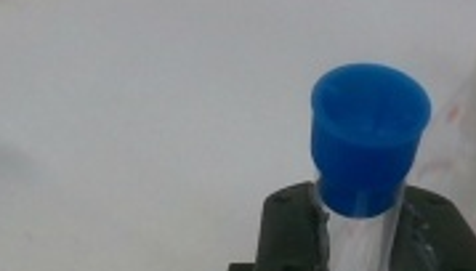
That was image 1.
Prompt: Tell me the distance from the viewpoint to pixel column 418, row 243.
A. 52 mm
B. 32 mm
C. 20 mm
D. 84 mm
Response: D.

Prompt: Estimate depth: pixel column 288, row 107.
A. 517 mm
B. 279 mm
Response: B.

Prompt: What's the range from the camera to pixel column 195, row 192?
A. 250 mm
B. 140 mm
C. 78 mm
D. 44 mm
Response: A.

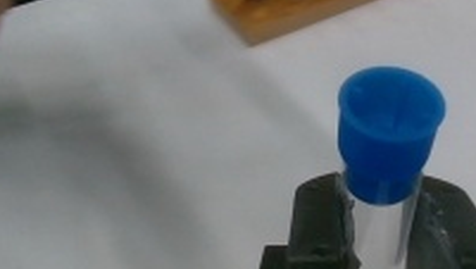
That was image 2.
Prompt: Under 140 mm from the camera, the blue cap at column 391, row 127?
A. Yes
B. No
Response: A.

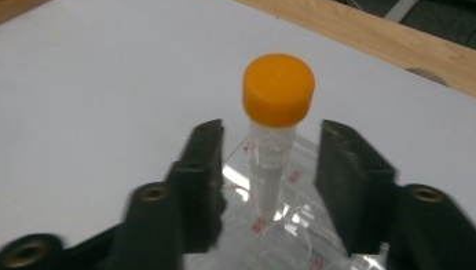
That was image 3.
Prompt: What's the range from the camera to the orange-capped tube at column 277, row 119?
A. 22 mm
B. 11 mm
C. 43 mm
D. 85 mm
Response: D.

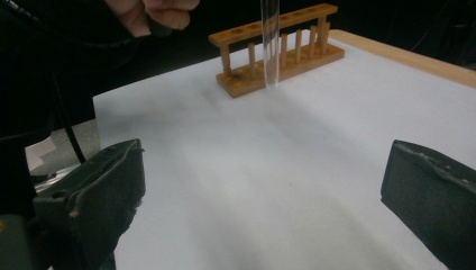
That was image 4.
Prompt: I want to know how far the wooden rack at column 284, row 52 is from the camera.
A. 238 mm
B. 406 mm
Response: B.

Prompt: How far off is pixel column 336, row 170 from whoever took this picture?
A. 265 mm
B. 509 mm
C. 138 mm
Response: A.

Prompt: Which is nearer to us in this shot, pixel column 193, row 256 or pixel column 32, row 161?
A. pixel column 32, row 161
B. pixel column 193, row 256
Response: B.

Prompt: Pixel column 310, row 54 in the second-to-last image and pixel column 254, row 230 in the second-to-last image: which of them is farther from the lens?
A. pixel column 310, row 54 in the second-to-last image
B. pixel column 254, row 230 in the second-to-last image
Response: A.

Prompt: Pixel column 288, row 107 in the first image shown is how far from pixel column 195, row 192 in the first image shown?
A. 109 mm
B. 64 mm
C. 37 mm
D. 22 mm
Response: B.

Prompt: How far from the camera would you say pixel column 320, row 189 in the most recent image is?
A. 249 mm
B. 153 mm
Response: A.

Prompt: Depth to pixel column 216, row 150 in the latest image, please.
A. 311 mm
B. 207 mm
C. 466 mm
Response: A.

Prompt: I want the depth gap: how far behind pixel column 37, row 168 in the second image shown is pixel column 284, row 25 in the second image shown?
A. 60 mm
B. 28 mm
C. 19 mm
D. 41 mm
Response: A.

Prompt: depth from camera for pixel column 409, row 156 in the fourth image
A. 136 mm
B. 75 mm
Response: B.

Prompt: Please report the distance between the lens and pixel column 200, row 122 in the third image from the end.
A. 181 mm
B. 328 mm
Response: B.

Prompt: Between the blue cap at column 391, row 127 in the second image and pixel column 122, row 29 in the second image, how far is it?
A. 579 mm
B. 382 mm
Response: B.

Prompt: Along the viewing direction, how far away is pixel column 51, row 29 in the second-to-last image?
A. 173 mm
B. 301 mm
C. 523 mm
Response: B.

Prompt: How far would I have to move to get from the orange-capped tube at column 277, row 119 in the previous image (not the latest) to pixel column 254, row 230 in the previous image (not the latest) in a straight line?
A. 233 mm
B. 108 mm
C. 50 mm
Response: B.

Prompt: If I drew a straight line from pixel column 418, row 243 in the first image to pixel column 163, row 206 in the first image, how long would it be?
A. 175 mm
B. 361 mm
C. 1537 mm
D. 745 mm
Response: A.

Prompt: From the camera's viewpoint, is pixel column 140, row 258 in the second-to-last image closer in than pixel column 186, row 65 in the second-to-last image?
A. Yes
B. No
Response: A.

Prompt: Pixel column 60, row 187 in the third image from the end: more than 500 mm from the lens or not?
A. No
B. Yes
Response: A.

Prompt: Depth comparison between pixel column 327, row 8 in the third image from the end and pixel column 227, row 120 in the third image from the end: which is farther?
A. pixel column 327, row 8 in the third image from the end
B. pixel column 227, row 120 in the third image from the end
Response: A.

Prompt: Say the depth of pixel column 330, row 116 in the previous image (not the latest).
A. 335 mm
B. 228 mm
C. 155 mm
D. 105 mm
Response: B.

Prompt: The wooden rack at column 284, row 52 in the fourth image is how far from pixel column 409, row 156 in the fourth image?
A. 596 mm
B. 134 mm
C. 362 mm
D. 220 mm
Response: C.

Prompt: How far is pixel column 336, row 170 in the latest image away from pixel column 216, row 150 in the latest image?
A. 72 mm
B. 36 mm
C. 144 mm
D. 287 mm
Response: C.

